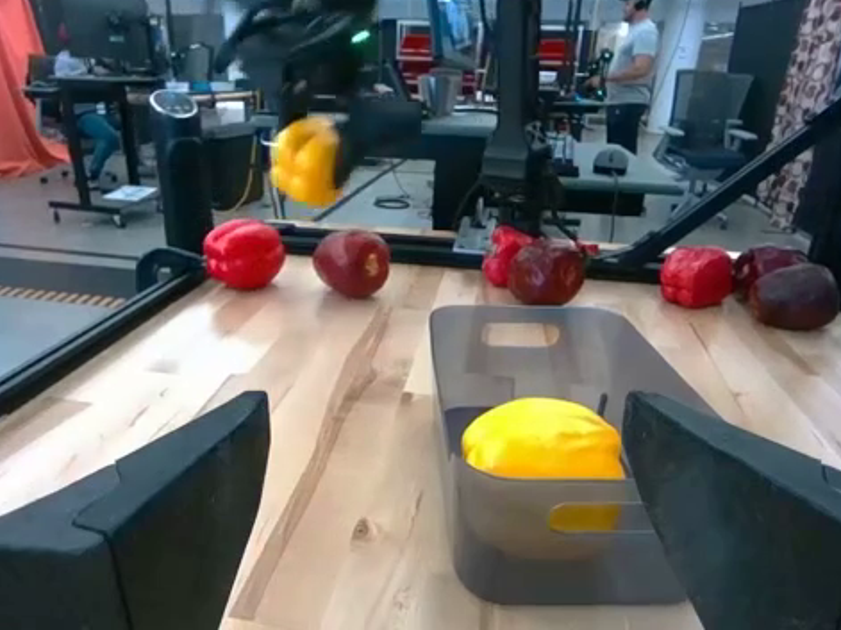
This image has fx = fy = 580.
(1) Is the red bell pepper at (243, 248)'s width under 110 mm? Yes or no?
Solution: yes
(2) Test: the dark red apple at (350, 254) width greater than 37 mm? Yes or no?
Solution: yes
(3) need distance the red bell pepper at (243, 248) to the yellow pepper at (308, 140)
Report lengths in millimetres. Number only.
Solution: 184
